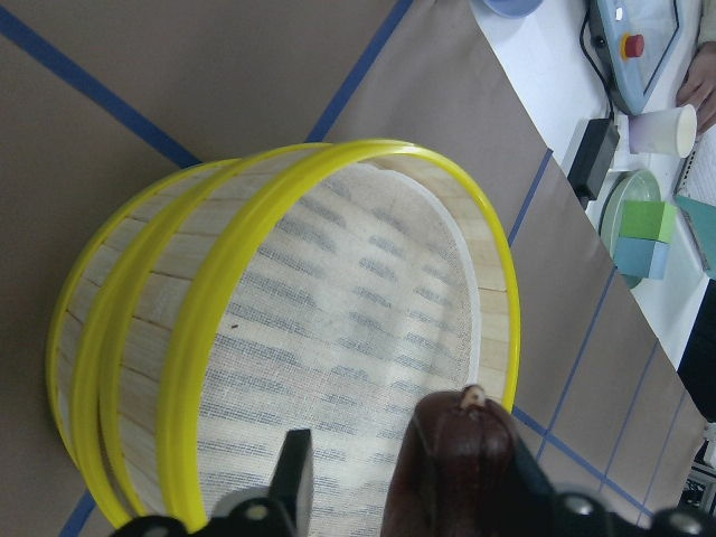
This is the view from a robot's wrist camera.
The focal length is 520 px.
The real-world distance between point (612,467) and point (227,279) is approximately 0.81 m.
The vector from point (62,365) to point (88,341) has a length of 0.04 m.
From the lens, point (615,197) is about 0.79 m away.
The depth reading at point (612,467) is 0.79 m.
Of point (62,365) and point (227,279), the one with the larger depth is point (62,365).
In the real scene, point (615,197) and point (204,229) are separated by 0.75 m, point to point.
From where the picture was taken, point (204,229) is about 0.19 m away.
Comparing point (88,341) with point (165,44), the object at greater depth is point (165,44).
